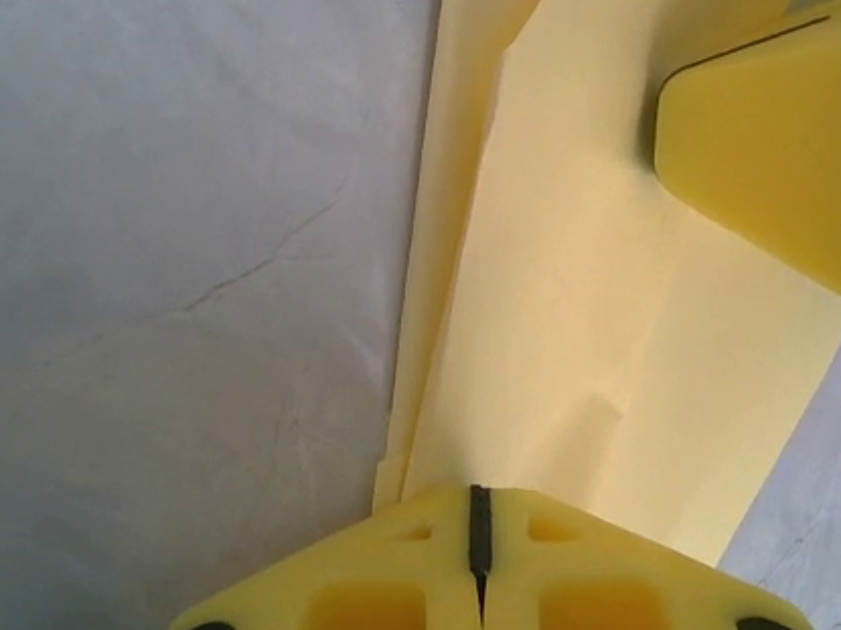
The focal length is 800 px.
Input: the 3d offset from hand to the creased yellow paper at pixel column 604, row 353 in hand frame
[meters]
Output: 0.016 m to the right, 0.012 m up, 0.019 m forward
